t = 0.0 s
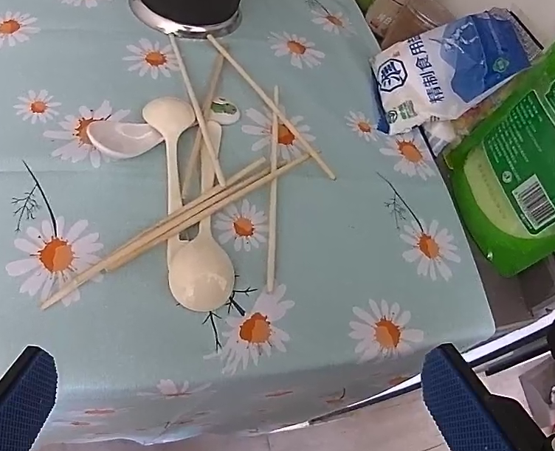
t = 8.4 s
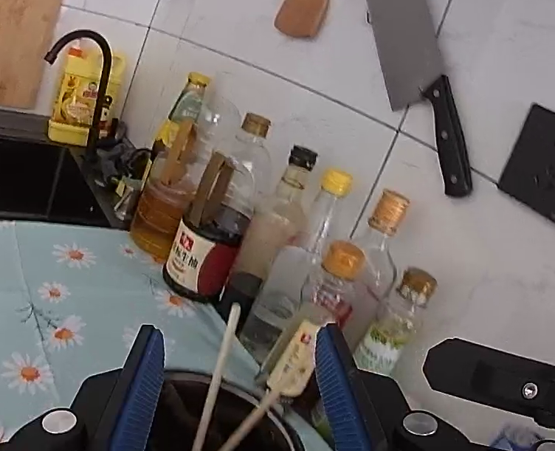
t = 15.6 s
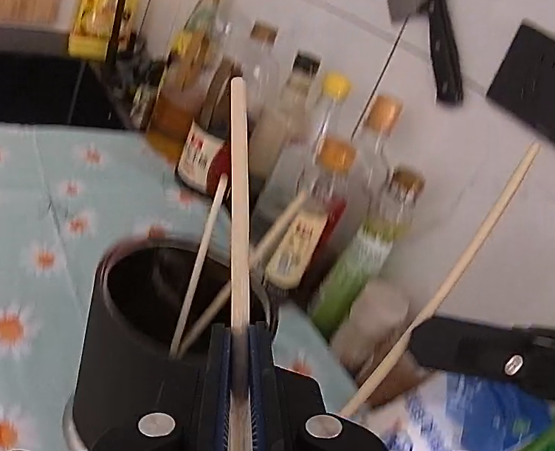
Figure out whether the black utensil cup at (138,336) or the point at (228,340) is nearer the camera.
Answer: The point at (228,340)
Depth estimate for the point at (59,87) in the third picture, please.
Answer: 98.5 centimetres
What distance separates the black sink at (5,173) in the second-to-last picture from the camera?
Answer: 90.8 centimetres
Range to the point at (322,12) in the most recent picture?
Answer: 58.1 centimetres
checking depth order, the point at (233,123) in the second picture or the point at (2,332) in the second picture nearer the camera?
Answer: The point at (2,332) in the second picture
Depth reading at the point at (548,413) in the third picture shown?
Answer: 32.0 centimetres
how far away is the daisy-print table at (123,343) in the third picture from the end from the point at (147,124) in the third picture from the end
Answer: 16.6 centimetres
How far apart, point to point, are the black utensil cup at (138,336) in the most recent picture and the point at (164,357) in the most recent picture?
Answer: 1.6 centimetres
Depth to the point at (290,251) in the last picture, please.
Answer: 48.6 centimetres
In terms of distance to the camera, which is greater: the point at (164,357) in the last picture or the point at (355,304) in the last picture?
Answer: The point at (355,304) in the last picture
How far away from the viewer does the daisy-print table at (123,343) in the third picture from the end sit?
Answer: 25.3 centimetres
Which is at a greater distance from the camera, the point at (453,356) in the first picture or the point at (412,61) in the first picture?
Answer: The point at (412,61) in the first picture
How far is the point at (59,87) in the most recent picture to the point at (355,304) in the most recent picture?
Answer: 90.5 centimetres
